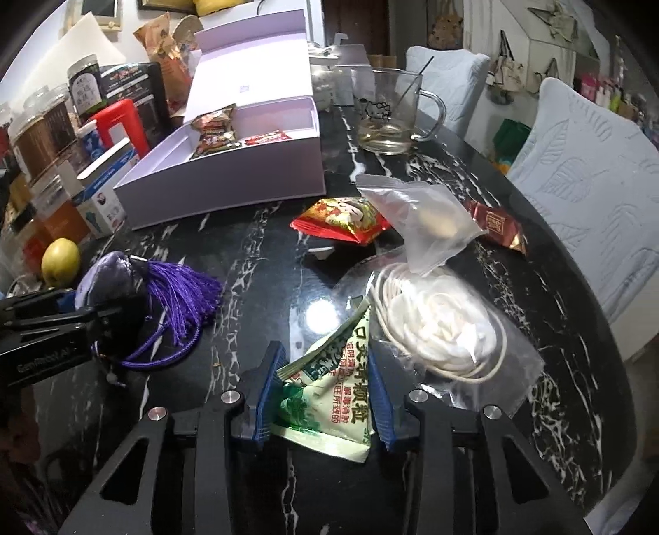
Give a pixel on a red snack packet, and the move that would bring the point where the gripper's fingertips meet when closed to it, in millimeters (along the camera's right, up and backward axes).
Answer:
[341, 217], offset (9, 73, -15)

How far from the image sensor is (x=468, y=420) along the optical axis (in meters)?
0.065

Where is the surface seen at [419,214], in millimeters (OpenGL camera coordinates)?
(54, 38, -134)

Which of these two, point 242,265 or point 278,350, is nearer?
point 278,350

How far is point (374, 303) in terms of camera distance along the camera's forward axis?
0.460 ft

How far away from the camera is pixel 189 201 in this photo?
0.213 m

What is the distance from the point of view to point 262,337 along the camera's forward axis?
5.46 inches

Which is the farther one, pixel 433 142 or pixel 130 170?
pixel 433 142

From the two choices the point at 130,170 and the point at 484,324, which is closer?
the point at 484,324

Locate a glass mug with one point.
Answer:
[387, 115]

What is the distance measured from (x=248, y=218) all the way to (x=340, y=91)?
45.3 centimetres

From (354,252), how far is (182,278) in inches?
4.73

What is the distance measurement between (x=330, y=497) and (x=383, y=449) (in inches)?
1.34

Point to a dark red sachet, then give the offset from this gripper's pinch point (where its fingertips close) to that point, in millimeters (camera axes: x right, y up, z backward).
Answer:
(498,226), offset (144, 81, -42)

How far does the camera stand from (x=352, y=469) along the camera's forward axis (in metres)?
0.091

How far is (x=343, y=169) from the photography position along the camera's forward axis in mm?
259

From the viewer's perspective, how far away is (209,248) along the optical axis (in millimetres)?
191

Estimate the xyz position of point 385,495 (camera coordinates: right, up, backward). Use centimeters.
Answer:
(2.7, -9.6, -8.1)

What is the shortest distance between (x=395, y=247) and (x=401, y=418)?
0.422ft

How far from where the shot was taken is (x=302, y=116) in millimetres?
342
